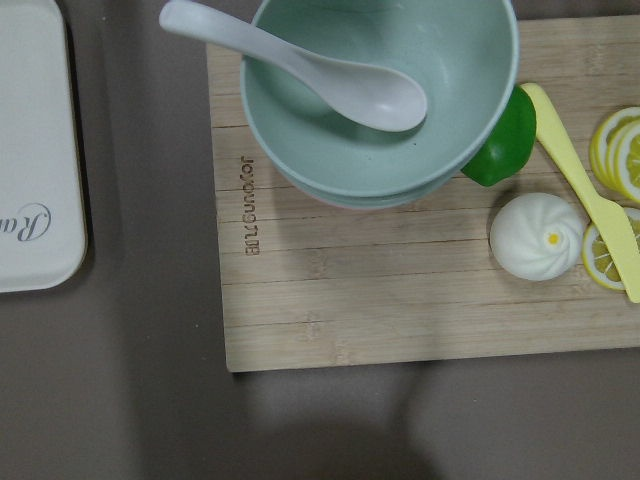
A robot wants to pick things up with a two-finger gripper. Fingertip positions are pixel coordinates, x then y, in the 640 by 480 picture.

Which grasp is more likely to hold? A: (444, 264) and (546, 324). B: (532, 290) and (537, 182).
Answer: B

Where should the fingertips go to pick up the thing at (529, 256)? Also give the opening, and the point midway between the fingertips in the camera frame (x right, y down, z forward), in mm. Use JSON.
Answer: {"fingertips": [[523, 293], [531, 178]], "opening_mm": 81, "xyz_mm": [145, -2, 325]}

